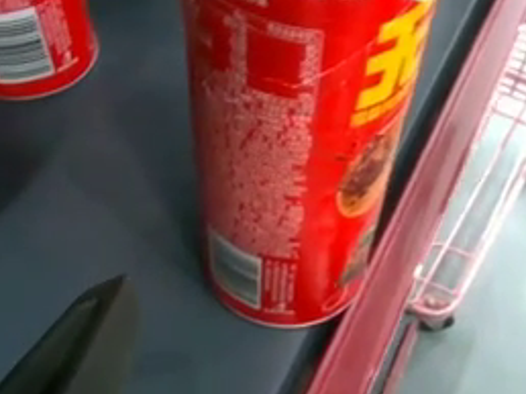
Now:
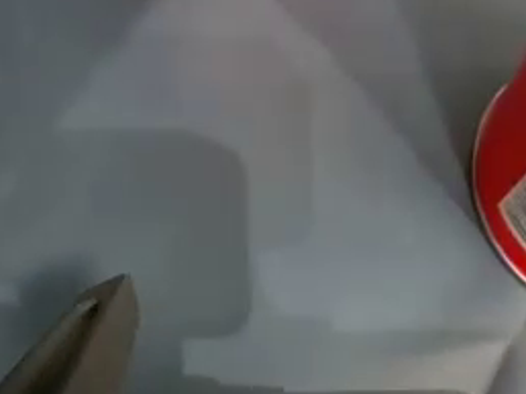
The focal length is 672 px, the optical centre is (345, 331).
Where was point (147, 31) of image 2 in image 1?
[9, 202]
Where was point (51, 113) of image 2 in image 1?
out of view
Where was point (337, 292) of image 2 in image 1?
hidden
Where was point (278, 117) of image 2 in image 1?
[89, 236]
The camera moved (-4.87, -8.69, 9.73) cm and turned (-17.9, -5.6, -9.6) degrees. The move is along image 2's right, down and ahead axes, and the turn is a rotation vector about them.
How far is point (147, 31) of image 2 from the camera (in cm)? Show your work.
Same point in image 1: (9, 202)
Lens distortion: small
With the camera's turn undone = (9, 202) rotated by (17.9, 5.6, 9.6) degrees = (97, -82)
Parallax in y = -82 - 31 = -113 px
Pixels from centre = -82 - 331 = -413 px
Depth = (focal length × move down - pixels from centre × move ahead) / parallax = (672 × (-8.69) - (-413) × 9.73) / (-113) = (-5839.68 - (-4018.49)) / (-113) = -1821.19 / (-113) = 16.1 cm
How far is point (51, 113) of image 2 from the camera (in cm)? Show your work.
Same point in image 1: out of view, so can't triangulate
Depth by eye ≈ 15.5 cm
